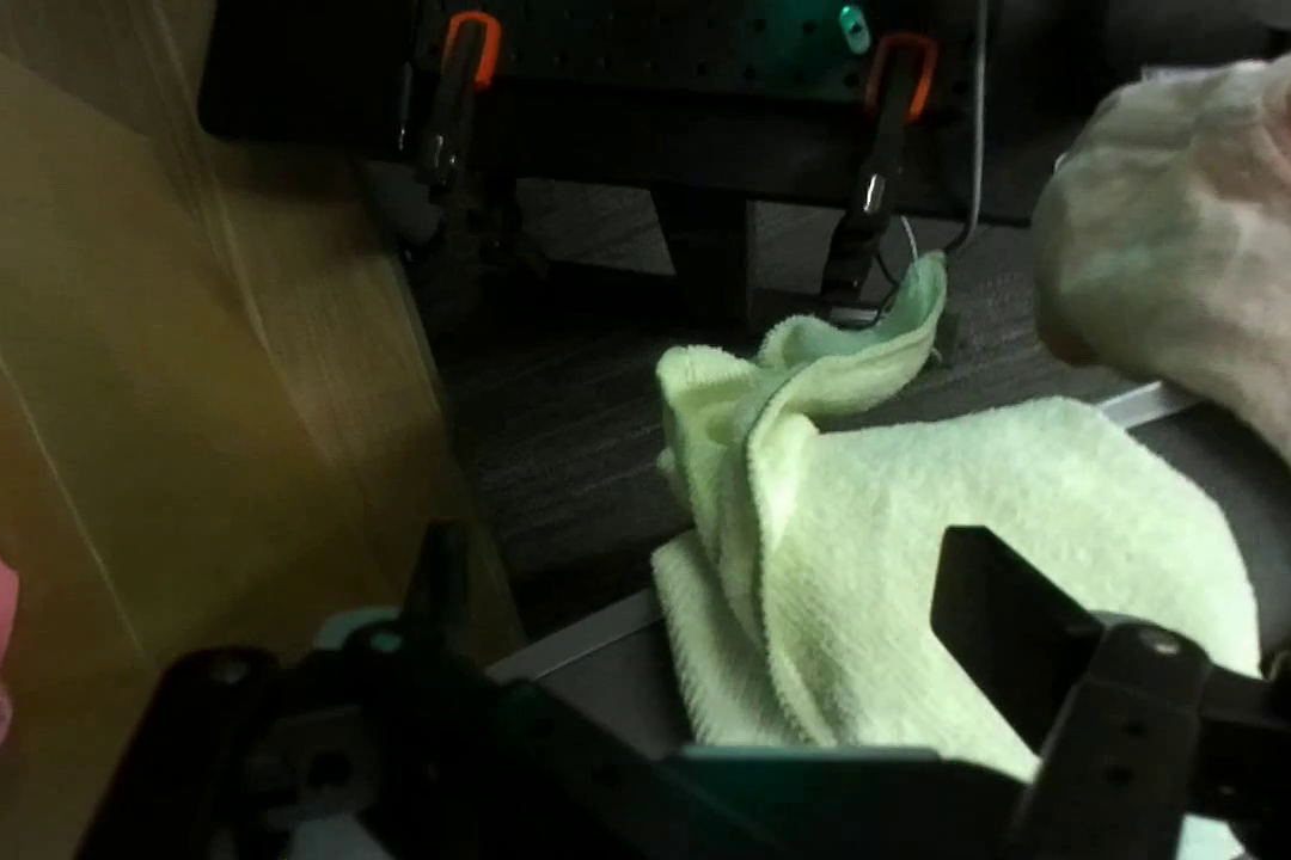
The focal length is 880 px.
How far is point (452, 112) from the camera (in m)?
0.472
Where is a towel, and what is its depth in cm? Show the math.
Location: (814, 664)
Endpoints: (669, 631), (1151, 452)
Span in the image = √((1151 - 669)² + (631 - 452)²) = 514 px
True span ≈ 11.4 cm
Depth = focal length × true span / span in the image = 880 × 11.4 / 514 = 19.5 cm
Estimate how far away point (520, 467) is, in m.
1.346
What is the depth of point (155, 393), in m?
0.478
